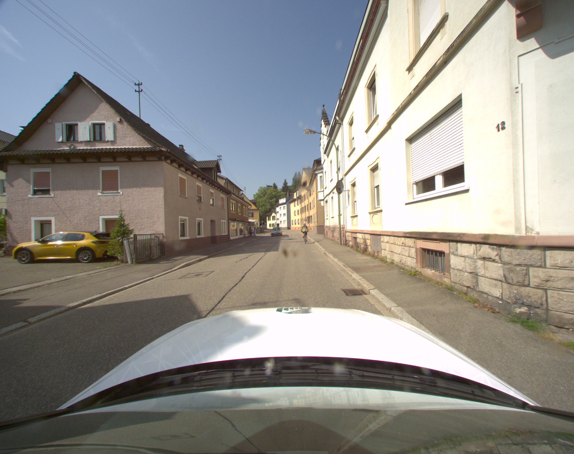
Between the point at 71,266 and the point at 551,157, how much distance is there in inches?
561

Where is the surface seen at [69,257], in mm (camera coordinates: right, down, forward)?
(-10055, 1411, 9764)

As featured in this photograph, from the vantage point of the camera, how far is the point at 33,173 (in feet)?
38.6

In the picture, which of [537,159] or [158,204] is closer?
[537,159]

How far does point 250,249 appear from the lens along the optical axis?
49.3ft

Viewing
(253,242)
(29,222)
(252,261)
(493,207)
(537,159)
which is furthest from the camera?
(253,242)

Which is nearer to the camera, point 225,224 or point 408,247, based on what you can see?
point 408,247

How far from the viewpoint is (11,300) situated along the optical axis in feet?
16.2

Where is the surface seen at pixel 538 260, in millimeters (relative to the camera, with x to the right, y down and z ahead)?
(3352, 465, 2909)

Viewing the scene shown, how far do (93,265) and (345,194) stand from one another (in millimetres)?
13592

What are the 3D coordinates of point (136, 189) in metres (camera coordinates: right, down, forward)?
(-8.46, -1.95, 11.78)

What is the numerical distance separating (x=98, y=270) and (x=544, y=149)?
1238cm

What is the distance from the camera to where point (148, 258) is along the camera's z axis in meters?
10.7

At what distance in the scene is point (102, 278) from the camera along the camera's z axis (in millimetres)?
7152

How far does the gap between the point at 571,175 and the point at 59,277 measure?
12.2 metres

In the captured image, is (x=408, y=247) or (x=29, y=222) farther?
(x=29, y=222)

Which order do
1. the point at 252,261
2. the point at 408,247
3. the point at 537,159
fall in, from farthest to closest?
the point at 252,261 > the point at 408,247 > the point at 537,159

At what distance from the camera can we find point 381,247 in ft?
26.6

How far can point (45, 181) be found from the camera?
38.6 ft

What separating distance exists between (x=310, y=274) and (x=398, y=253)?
2.80 meters

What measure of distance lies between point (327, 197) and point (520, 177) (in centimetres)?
1922

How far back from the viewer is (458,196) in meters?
4.14

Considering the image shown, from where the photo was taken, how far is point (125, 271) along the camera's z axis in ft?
27.1
